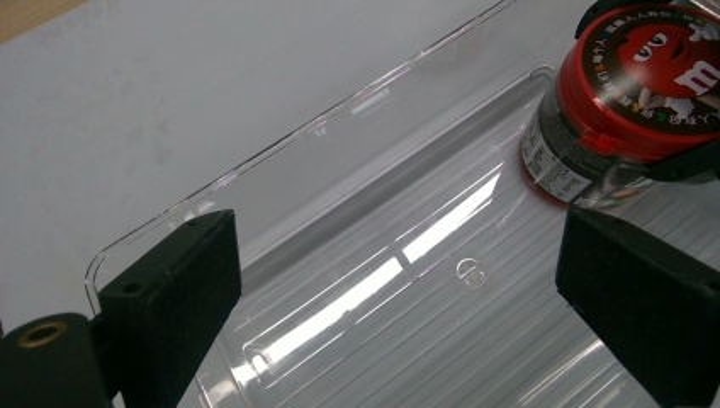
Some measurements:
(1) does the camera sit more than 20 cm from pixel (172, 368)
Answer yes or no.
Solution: No
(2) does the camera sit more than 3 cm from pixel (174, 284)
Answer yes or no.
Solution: Yes
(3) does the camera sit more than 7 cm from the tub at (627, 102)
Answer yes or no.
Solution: Yes
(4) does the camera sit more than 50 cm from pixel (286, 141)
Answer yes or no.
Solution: No
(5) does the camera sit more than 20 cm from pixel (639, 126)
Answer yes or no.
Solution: No
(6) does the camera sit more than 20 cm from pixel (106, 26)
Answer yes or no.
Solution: Yes
